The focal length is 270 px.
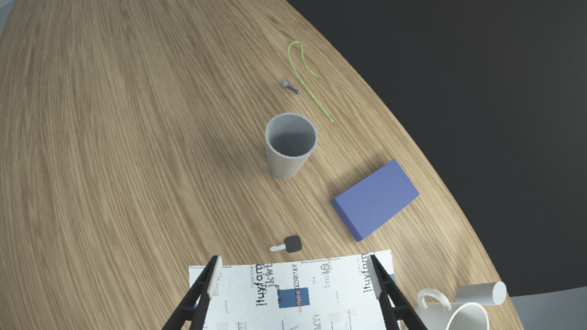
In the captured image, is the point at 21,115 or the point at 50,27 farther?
the point at 50,27

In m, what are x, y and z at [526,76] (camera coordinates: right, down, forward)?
(0.500, -0.190, 0.402)

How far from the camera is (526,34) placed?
1.179 feet

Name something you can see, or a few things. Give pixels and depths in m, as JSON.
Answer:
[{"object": "bolt", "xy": [290, 87], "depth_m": 0.468}, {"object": "key", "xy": [289, 245], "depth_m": 0.362}, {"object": "box", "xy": [374, 200], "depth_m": 0.386}, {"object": "mug", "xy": [443, 316], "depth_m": 0.272}, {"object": "cylinder", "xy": [482, 293], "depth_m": 0.303}, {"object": "cup", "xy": [290, 143], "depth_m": 0.396}]

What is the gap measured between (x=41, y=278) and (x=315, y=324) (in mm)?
438

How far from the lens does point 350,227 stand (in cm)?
37.6

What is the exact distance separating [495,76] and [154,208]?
0.728m

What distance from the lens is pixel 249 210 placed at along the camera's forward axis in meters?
0.378

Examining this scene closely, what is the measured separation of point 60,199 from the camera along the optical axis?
1.073 ft

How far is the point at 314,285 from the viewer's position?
1.137ft

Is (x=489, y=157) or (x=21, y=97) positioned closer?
(x=21, y=97)

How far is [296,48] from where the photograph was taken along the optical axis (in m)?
0.530

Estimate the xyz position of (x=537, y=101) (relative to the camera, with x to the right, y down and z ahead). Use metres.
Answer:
(0.528, -0.138, 0.401)

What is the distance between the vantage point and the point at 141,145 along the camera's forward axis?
39.1 cm

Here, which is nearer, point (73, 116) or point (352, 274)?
point (352, 274)

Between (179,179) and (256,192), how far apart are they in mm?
119

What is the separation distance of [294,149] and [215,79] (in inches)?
8.17

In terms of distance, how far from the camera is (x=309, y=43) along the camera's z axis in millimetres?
543
